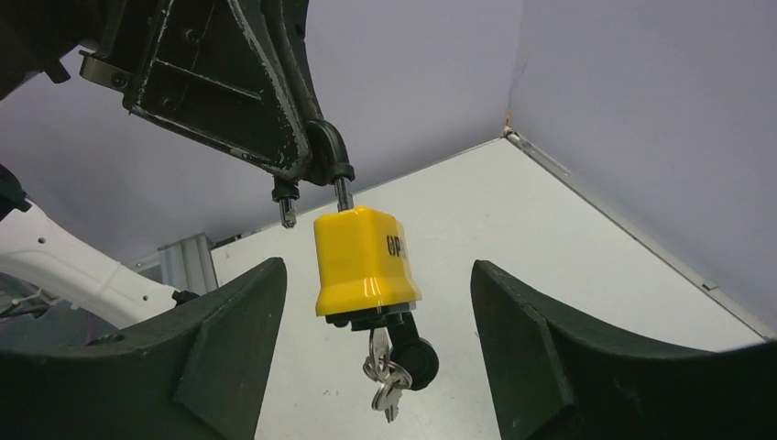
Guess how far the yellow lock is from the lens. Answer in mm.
Approximately 124mm.

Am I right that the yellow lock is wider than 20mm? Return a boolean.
True

